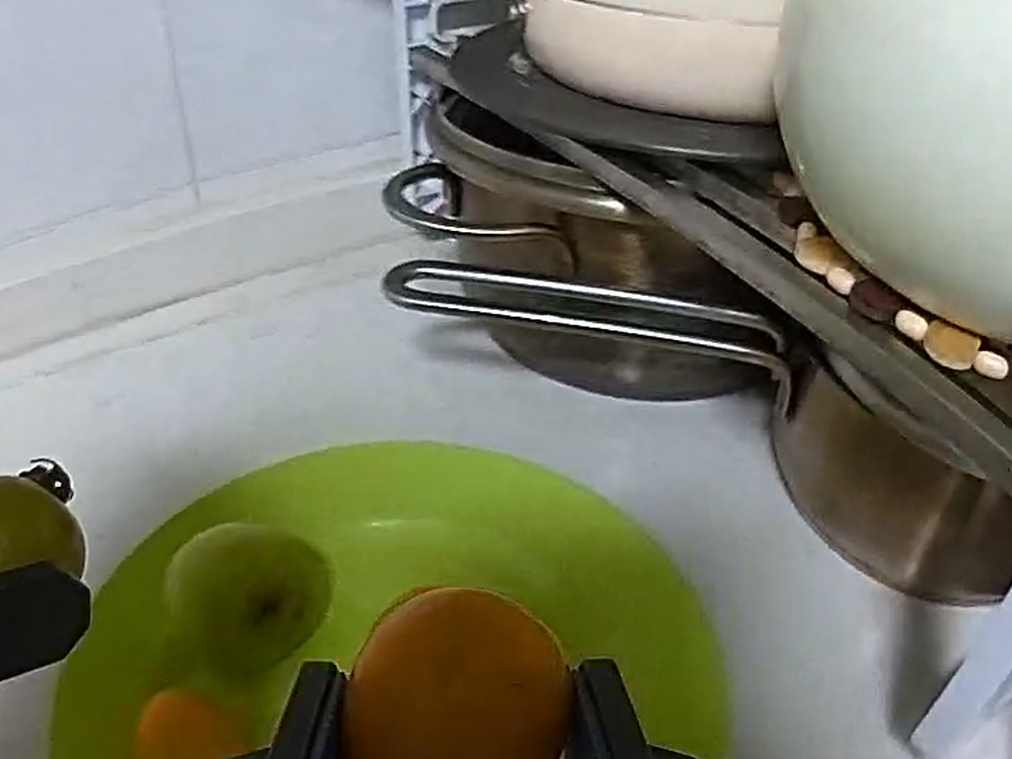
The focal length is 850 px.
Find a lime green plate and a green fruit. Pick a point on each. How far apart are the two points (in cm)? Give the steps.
Lime green plate: at (401, 517), depth ≈ 32.9 cm
Green fruit: at (248, 592), depth ≈ 26.2 cm
Gap in the image plane ≈ 4.8 cm
Depth gap = 32.9 - 26.2 = 6.7 cm
Total distance = sqrt(gap in the image plane^2 + depth gap^2) = sqrt(4.8^2 + 6.7^2) = 8.2 cm
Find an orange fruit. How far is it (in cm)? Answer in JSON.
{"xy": [462, 691], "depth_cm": 10.2}
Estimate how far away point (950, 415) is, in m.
0.192
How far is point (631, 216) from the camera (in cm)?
31.4
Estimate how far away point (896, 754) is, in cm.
25.3
